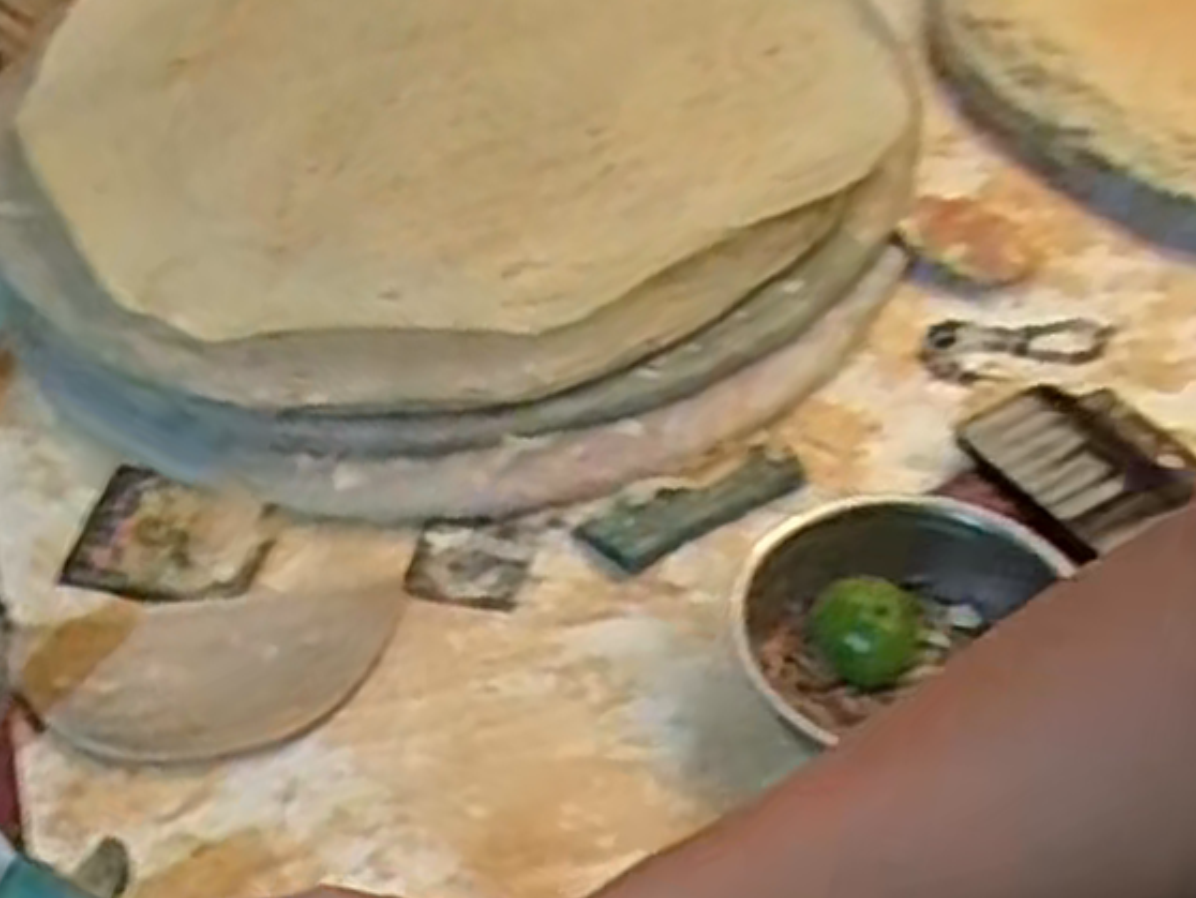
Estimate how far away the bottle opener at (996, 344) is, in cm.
98.1
